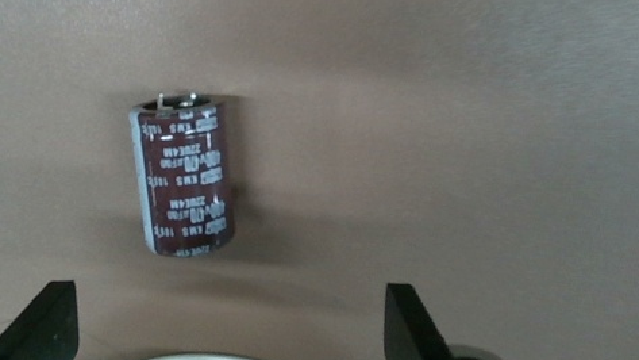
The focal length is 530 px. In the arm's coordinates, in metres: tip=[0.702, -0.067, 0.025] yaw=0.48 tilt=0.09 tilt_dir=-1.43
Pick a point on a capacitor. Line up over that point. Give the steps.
Capacitor: pixel (183, 177)
Going straight down, the gripper lands at: (237, 268)
Gap right in the image ≈ -0.012 m
Gap up in the image ≈ 0.044 m
Image right, in the arm's axes = (cos(yaw), sin(yaw)) = (cos(0.48), sin(0.48)) = (0.887, 0.462)
Image up, in the arm's axes = (-sin(yaw), cos(yaw)) = (-0.462, 0.887)
Move = gap right × image right + gap up × image up = -0.012 × (0.887, 0.462) + 0.044 × (-0.462, 0.887) = (-0.031, 0.033) m
New position = tip + move = (0.702, -0.067) + (-0.031, 0.033) = (0.671, -0.034) m
Distance to move = √((-0.031)² + 0.033²) = 0.045 m
Lined up before the move (within 0.02 m)? 0.045 ≥ 0.02, so no
